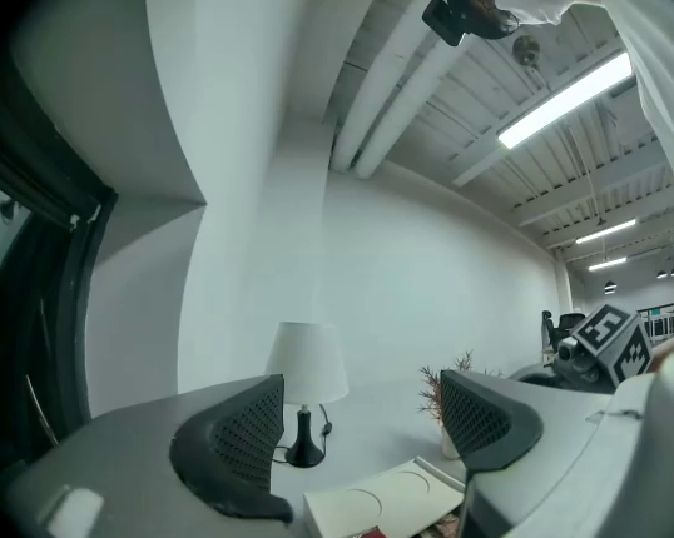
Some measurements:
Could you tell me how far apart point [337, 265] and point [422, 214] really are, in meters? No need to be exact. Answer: Point [337, 265] and point [422, 214] are 1.0 m apart.
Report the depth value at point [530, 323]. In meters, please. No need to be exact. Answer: Point [530, 323] sits 1.8 m from the camera.
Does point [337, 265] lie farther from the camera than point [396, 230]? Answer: No
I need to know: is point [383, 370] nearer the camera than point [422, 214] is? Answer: Yes
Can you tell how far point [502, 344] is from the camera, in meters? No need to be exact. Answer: The z-distance from the camera to point [502, 344] is 1.6 m.
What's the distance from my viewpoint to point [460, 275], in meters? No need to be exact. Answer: In camera coordinates, point [460, 275] has a depth of 1.6 m.
